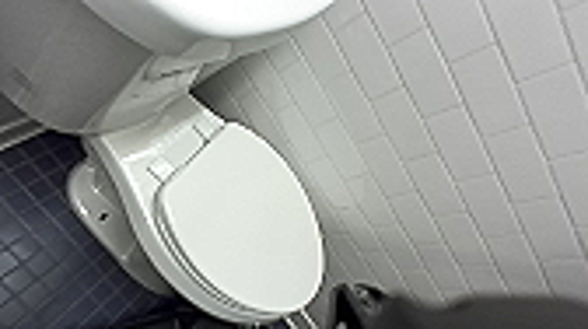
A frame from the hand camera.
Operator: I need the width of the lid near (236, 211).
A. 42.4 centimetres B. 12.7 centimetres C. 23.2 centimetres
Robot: A. 42.4 centimetres
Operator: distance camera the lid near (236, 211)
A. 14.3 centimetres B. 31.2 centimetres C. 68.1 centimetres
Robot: C. 68.1 centimetres
